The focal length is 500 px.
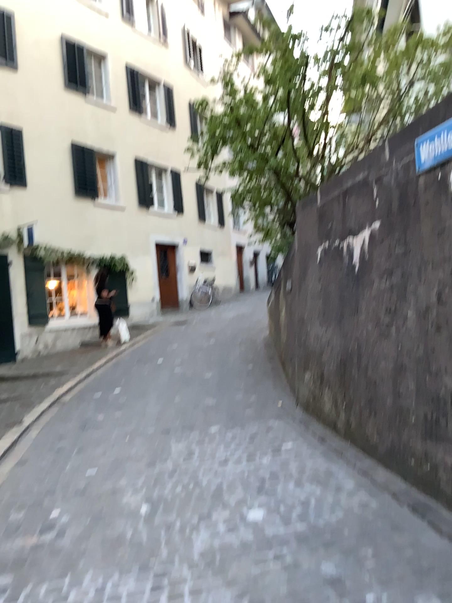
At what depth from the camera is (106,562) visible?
8.99 ft

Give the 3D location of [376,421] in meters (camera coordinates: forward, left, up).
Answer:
(3.53, -1.07, -0.89)

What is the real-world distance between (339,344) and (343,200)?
1.19 m

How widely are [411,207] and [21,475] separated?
3.80 m

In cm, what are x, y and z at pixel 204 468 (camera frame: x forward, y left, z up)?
(398, 16, -138)

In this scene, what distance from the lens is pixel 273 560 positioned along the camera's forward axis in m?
2.60

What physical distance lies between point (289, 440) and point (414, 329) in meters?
1.75

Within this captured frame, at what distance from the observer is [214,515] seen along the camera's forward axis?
3166mm

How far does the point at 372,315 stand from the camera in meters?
3.66

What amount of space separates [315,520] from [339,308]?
70.6 inches

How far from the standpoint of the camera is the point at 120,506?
346 centimetres

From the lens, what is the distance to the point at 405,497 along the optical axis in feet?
10.0

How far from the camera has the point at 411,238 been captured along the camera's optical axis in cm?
319

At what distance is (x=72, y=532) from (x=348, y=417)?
7.10 ft

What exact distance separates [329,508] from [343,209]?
232cm

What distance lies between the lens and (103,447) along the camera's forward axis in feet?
15.7

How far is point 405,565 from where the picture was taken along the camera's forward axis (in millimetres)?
2434

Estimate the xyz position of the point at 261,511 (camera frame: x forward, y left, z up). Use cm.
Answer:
(316, -23, -136)
